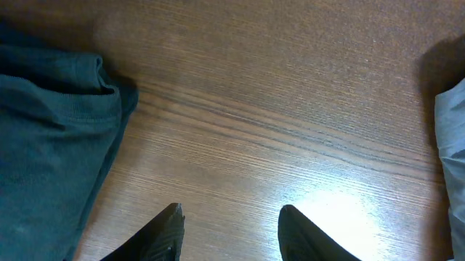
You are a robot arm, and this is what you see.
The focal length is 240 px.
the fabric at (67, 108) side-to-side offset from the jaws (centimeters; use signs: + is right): -15
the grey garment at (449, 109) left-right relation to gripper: right
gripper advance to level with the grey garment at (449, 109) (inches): 5
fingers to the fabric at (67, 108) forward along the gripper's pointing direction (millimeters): 125
